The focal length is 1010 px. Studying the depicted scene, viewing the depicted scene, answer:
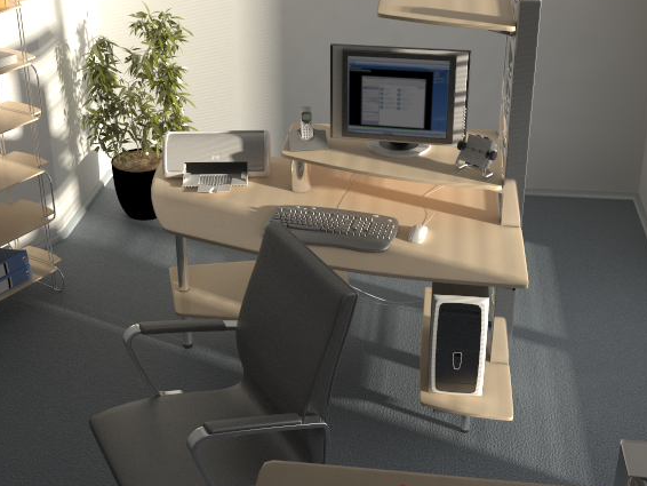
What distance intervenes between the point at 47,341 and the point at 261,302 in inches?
66.6

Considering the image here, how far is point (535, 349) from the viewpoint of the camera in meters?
4.33

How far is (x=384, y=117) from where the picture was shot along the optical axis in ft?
12.6

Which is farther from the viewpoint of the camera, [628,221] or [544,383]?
[628,221]

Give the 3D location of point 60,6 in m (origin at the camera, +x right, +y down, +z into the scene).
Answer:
(-1.33, -1.19, 4.98)

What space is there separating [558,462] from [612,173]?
232 centimetres

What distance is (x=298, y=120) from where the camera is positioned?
18.5ft

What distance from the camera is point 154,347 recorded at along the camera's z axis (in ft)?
14.2

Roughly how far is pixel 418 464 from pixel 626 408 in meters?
0.88

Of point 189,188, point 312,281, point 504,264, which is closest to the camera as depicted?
point 312,281

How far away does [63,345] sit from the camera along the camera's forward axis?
4.34 meters

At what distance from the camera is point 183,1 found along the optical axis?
212 inches

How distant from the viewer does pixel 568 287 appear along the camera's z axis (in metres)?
4.78

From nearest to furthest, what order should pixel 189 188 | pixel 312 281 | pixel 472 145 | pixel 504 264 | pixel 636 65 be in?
pixel 312 281, pixel 504 264, pixel 472 145, pixel 189 188, pixel 636 65

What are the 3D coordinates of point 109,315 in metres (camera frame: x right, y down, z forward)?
(-0.97, 0.32, 4.56)

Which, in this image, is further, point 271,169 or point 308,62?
point 308,62

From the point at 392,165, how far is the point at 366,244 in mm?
406

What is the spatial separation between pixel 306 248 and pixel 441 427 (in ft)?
4.16

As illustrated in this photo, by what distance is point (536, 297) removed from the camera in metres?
4.70

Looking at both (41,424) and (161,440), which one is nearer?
(161,440)

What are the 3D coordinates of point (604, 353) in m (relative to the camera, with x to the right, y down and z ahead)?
(1.16, 0.46, 4.30)

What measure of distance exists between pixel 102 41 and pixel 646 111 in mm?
2838

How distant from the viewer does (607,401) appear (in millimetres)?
4017
